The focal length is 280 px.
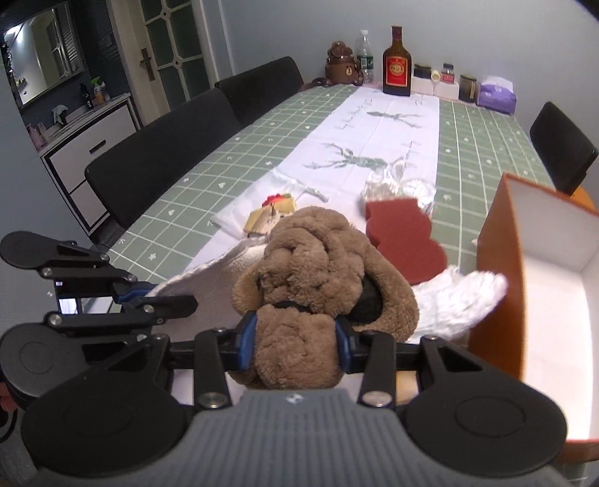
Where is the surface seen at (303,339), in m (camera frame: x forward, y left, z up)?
(0.127, -0.004, -0.041)

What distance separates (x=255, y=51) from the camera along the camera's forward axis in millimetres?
1046

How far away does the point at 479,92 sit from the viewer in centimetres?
71.1

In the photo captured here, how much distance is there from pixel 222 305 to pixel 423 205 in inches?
11.09

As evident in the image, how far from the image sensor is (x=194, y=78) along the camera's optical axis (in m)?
1.410

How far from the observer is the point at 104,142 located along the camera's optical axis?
4.806 feet

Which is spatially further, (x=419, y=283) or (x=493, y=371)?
(x=419, y=283)

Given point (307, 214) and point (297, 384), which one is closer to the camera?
point (297, 384)

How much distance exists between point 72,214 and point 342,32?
1836mm

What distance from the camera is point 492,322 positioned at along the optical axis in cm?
20.5

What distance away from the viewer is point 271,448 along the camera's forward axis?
43 mm

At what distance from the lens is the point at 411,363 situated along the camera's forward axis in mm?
87

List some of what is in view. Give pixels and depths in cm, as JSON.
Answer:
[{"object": "brown plush toy", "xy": [318, 270], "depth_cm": 13.5}]

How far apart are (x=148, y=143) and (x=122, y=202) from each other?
0.467 feet

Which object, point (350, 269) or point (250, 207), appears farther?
point (250, 207)

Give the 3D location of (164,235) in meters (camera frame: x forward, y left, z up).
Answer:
(0.433, 0.216, 0.028)

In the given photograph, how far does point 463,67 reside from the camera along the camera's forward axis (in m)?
0.724

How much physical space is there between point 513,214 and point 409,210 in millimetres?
121
